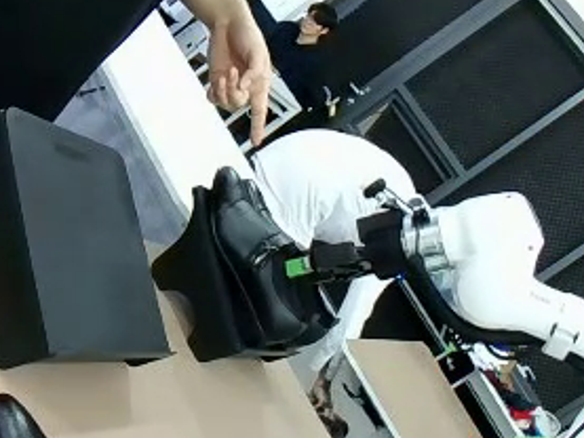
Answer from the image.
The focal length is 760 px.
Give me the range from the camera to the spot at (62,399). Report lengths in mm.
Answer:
~690 millimeters
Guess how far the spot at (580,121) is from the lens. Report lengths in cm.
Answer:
~446.7 centimeters
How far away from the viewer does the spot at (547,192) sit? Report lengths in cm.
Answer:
~450.3 centimeters
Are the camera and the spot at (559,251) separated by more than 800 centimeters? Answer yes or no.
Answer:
No
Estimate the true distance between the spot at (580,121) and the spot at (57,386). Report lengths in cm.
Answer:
~434.0 centimeters
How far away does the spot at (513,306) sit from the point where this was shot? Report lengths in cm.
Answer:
~91.8 centimeters
